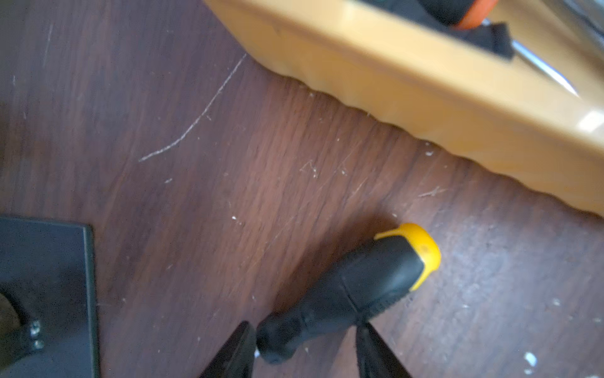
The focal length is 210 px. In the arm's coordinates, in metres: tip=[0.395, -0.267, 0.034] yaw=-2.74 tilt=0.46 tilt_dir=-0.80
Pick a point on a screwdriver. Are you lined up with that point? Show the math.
Screwdriver: pixel (369, 282)
Going straight down, the gripper lands at: (302, 324)
Error right in the picture: about 0.027 m
Error up in the picture: about 0.022 m
Picture right, in the arm's axes = (cos(yaw), sin(yaw)) = (cos(-2.74), sin(-2.74)) = (-0.920, -0.391)
Picture up, in the arm's axes = (-sin(yaw), cos(yaw)) = (0.391, -0.920)
Move = error right * picture right + error up * picture up = 0.027 * (-0.920, -0.391) + 0.022 * (0.391, -0.920) = (-0.016, -0.031) m
Goal = tip + move = (0.395, -0.267) + (-0.016, -0.031) = (0.379, -0.298) m
Distance to move = sqrt((-0.016)^2 + (-0.031)^2) = 0.035 m
Lined up (within 0.02 m)? 0.035 >= 0.02, so no
